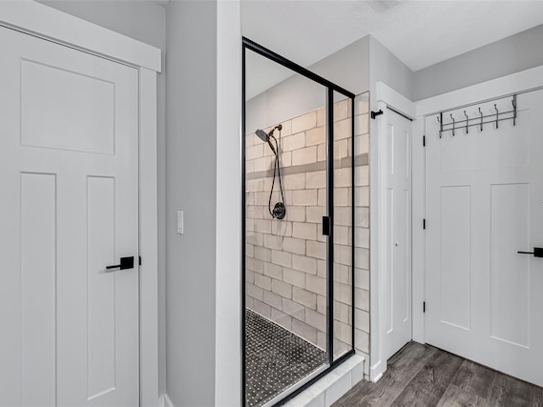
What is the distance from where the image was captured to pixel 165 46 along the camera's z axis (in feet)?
5.39

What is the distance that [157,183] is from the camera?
5.35ft

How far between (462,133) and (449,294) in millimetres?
1359

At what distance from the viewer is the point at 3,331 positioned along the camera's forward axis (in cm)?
120

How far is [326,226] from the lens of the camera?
6.54ft

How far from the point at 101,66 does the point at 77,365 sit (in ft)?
5.11

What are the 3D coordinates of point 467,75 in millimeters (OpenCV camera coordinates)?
(1591, -1041, 2247)

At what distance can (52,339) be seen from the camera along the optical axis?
1.32m

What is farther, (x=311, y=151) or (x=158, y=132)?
(x=311, y=151)

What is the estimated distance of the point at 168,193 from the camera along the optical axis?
1.58 meters

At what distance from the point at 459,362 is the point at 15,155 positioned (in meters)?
3.23

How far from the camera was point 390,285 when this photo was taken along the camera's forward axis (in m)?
2.26

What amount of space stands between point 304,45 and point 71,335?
240 cm

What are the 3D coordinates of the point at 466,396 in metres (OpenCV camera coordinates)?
(1.30, 1.29, 1.84)

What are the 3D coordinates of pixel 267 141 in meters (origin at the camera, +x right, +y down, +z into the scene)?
(-0.03, -0.39, 1.74)

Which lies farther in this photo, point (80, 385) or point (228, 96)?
point (80, 385)

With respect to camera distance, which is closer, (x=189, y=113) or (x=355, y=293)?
(x=189, y=113)

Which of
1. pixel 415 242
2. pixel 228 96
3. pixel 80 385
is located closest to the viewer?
pixel 228 96

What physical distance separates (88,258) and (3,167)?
55 centimetres

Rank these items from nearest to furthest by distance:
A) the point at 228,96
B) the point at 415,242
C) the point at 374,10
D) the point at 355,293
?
the point at 228,96
the point at 374,10
the point at 355,293
the point at 415,242

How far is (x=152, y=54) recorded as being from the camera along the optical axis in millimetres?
1580

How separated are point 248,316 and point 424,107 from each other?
232 cm

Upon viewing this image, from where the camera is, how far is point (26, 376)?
1257 mm
